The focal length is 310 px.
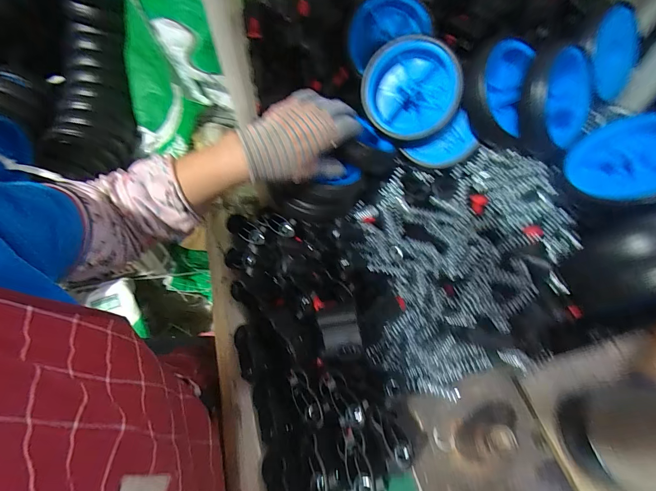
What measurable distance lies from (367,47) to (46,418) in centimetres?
55.9

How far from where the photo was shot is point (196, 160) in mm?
330

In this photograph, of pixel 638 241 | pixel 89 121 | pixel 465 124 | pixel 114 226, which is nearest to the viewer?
pixel 638 241

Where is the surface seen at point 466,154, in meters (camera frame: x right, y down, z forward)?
(0.197, -0.130, 0.447)

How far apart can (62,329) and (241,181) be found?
20.0 cm

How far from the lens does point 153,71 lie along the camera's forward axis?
2.068 ft

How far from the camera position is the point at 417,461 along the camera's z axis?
326 millimetres

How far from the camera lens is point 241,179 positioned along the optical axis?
0.339 m

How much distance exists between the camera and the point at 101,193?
0.339m

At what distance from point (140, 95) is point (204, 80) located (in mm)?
153

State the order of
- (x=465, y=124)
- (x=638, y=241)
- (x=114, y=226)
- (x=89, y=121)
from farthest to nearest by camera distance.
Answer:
(x=89, y=121), (x=465, y=124), (x=114, y=226), (x=638, y=241)

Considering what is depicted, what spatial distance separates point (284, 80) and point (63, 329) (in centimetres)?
47.7

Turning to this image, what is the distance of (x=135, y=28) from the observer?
0.610 meters

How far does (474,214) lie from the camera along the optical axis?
0.428 meters

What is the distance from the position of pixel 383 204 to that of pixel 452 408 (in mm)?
266

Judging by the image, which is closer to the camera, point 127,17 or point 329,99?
point 329,99

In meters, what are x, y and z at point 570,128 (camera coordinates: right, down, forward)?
(0.320, -0.155, 0.412)

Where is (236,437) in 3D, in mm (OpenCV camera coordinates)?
(-98, 204, 333)

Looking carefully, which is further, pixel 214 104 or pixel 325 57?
pixel 214 104

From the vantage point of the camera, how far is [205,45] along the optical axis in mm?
550

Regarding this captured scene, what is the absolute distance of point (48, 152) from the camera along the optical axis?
50.8 centimetres

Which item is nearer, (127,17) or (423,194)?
(423,194)

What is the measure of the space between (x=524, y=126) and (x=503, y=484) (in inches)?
16.33
